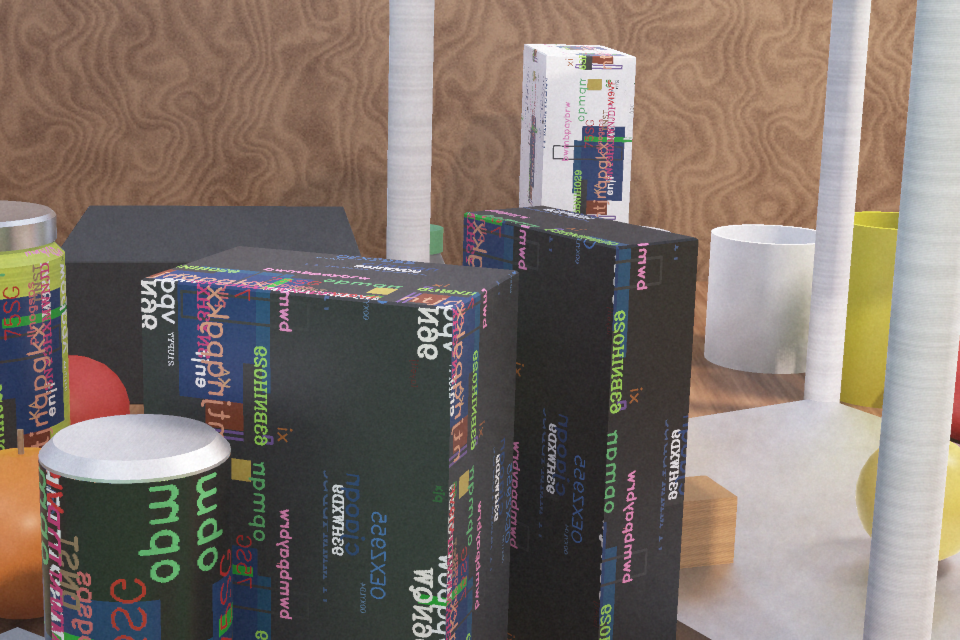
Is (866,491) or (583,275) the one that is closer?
(583,275)

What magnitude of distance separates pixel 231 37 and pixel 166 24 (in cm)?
5.6

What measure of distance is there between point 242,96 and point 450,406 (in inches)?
37.26

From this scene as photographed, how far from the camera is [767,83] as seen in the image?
135.1 centimetres

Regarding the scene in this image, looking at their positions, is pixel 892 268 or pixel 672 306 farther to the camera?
pixel 892 268

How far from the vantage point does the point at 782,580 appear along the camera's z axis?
2.211ft

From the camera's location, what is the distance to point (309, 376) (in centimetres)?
46.4

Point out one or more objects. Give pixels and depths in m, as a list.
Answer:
- box [595, 419]: 0.559 m

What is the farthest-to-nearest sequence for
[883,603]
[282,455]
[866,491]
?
1. [866,491]
2. [883,603]
3. [282,455]

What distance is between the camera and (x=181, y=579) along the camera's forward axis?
428mm

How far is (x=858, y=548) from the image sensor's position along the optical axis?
2.343ft

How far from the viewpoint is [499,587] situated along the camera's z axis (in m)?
0.52

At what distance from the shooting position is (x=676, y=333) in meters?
0.56

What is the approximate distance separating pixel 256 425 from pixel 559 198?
24.48 inches

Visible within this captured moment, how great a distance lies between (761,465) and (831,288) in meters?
0.16

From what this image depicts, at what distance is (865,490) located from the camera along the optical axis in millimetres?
690

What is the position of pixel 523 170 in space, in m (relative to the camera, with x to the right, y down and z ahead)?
(0.033, -0.114, 1.194)

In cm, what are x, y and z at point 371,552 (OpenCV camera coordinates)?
(-3.2, 7.0, 46.9)
